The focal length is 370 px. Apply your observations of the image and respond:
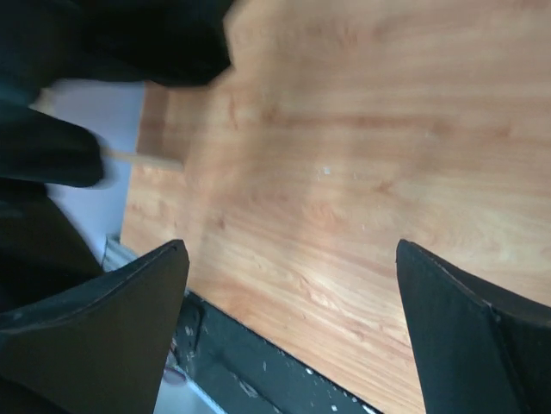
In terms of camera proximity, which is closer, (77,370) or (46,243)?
(77,370)

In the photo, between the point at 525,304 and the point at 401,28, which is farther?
the point at 401,28

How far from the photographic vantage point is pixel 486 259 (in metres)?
0.283

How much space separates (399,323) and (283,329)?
151 mm

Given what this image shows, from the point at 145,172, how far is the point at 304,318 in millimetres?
471

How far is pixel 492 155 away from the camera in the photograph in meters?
0.286

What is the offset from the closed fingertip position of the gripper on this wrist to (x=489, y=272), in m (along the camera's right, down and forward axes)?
(0.167, 0.034, 0.131)

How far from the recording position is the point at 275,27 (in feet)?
1.615

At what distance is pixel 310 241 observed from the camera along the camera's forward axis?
1.369ft

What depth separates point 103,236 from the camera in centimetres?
83.6

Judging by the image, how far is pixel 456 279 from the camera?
97mm

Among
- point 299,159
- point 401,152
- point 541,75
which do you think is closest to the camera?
point 541,75

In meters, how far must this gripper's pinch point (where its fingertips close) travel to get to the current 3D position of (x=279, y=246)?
0.305

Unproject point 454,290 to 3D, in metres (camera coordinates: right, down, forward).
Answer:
(0.045, 0.021, 0.091)

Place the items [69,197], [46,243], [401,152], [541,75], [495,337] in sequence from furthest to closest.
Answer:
[69,197] → [401,152] → [541,75] → [46,243] → [495,337]

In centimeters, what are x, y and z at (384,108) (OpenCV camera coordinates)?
(10.9, -9.8, 36.2)

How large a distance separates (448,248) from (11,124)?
0.303m

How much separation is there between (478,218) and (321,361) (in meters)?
0.218

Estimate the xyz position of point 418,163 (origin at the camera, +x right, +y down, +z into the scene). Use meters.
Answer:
(0.131, -0.040, 0.331)

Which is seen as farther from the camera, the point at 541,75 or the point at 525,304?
the point at 541,75

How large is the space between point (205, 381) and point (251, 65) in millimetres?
453

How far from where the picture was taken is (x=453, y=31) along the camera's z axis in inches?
12.53

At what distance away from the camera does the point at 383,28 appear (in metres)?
0.371

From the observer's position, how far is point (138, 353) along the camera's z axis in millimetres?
104

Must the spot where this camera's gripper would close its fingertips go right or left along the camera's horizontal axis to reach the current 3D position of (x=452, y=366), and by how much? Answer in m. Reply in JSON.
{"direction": "right", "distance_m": 0.045}

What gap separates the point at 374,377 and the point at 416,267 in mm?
271

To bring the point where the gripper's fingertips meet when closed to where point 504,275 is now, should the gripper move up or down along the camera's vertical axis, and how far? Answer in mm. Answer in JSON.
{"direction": "down", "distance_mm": 35}
